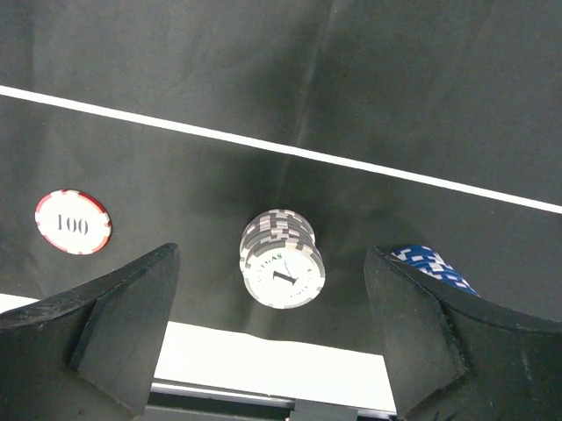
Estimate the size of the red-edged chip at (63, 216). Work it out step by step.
Physical size ≈ 4.1 cm
Edge pixels: (38, 204), (108, 239)
Size in the image = sqrt((108 - 38)^2 + (239 - 204)^2) = 78 px
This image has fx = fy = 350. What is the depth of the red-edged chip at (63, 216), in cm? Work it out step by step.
Depth = focal length * physical size / size in the image = 350 * 4.1 / 78 = 18.4 cm
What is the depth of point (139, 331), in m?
0.106
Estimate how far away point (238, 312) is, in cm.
22.4
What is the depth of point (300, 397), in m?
0.263
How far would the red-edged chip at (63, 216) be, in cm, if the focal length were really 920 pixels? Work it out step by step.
Depth = focal length * physical size / size in the image = 920 * 4.1 / 78 = 48.4 cm
